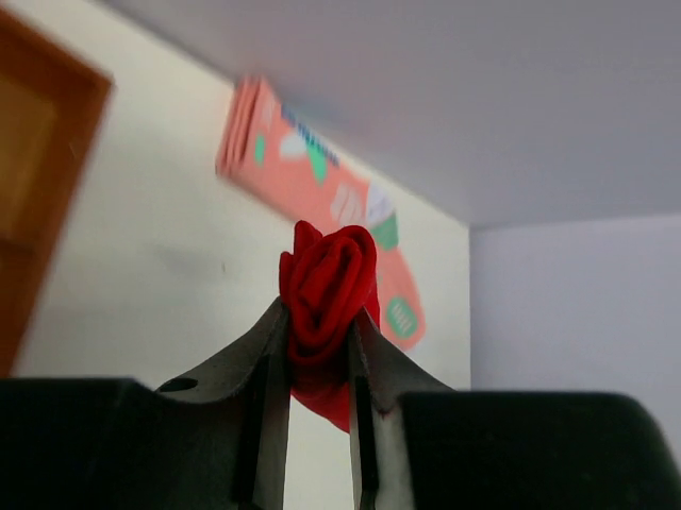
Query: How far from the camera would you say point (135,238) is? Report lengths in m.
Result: 0.258 m
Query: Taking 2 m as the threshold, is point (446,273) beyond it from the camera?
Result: no
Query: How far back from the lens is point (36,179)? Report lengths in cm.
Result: 20.4 cm
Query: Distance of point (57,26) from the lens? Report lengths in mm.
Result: 226 mm
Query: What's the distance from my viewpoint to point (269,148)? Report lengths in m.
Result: 0.337 m
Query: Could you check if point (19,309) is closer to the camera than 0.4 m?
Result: yes
